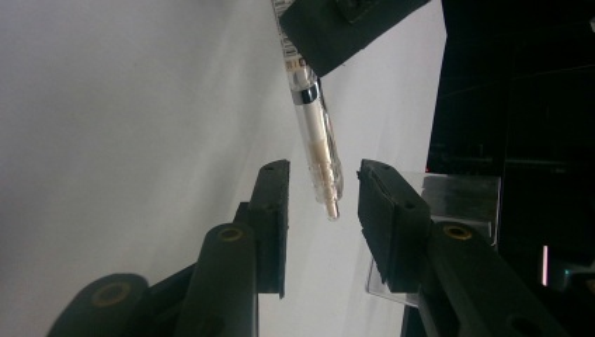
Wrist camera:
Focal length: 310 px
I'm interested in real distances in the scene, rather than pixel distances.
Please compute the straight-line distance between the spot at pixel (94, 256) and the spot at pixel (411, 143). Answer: 36.4 cm
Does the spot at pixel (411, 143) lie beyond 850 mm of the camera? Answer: No
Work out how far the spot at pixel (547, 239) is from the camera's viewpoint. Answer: 124.0 cm
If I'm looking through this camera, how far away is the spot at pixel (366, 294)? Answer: 29.6 cm
